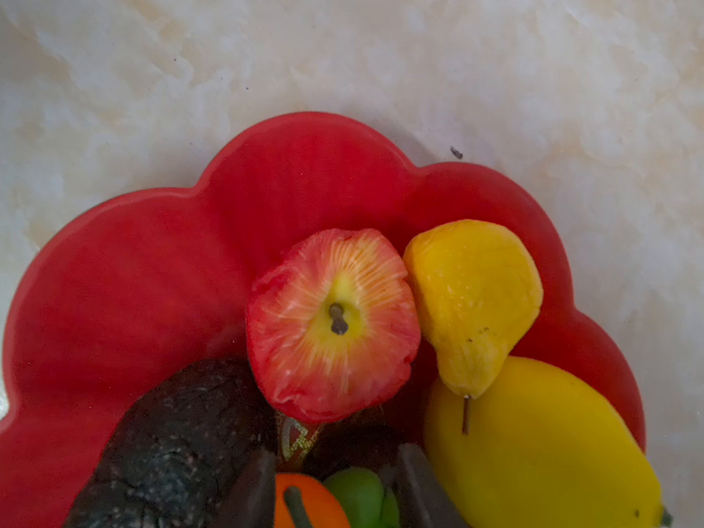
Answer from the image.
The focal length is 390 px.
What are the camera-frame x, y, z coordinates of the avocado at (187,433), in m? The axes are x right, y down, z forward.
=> (-0.046, 0.054, 0.123)
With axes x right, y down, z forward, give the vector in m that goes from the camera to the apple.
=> (-0.001, 0.025, 0.130)
